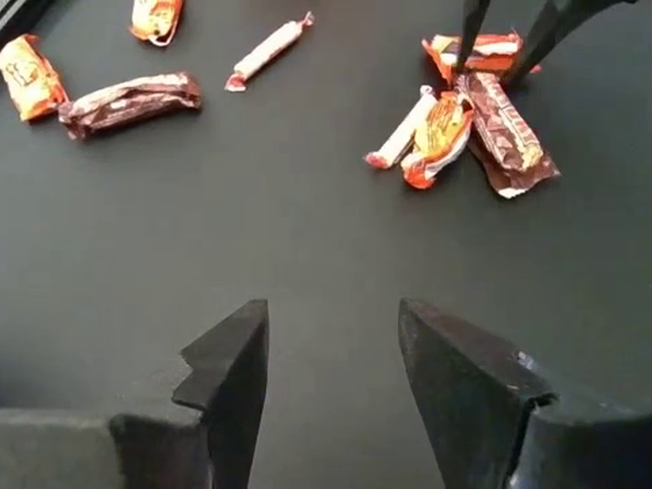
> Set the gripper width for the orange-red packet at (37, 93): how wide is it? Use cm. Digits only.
3.5
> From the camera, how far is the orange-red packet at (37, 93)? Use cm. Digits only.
31.8
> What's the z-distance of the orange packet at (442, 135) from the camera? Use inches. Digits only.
11.0
